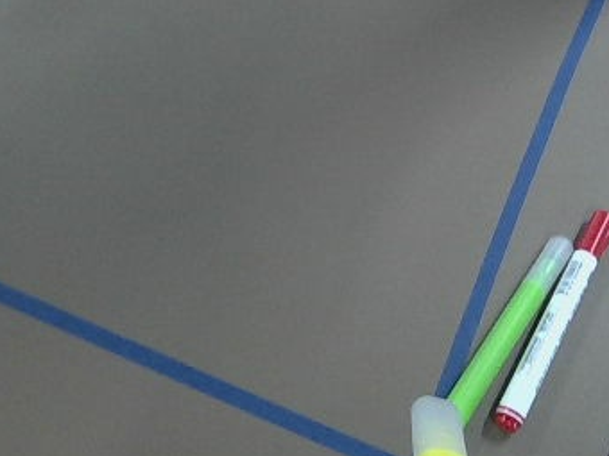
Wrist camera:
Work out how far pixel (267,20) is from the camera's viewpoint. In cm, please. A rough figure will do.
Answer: 55 cm.
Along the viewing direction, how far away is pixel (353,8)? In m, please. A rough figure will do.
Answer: 0.56 m.
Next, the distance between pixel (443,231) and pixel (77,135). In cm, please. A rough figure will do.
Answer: 22 cm.
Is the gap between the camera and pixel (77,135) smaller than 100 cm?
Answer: Yep.
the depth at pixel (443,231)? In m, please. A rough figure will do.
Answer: 0.49 m.
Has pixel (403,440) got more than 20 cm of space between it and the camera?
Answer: Yep.
